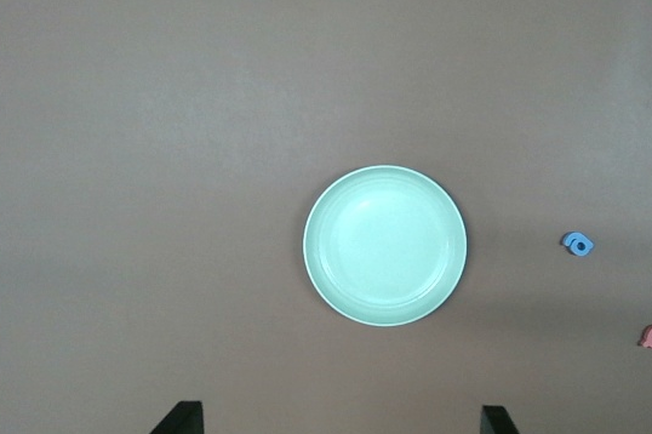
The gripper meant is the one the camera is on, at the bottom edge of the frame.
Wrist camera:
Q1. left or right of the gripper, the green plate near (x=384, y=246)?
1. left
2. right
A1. 2

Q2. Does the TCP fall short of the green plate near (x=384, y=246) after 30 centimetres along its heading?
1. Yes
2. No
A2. 1

